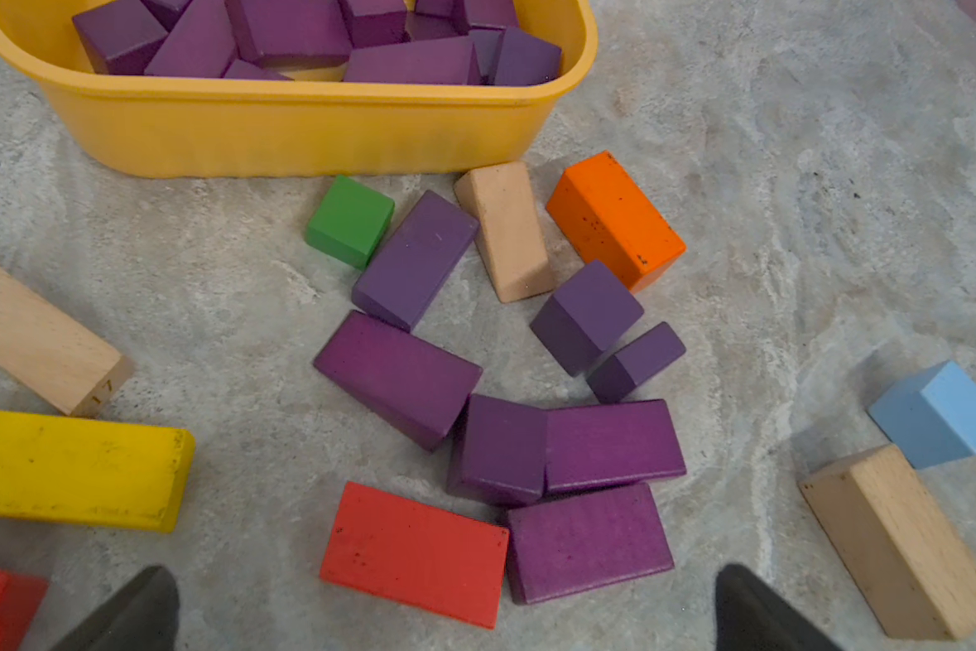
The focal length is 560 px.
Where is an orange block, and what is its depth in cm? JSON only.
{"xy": [615, 221], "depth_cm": 25.1}
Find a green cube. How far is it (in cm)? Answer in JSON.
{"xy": [350, 221], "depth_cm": 24.2}
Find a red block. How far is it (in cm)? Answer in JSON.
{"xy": [412, 552], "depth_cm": 18.7}
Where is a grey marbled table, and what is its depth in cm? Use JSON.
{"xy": [870, 109], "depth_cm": 37.7}
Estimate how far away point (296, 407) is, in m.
0.22
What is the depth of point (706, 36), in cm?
37.9
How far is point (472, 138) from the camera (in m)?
0.25
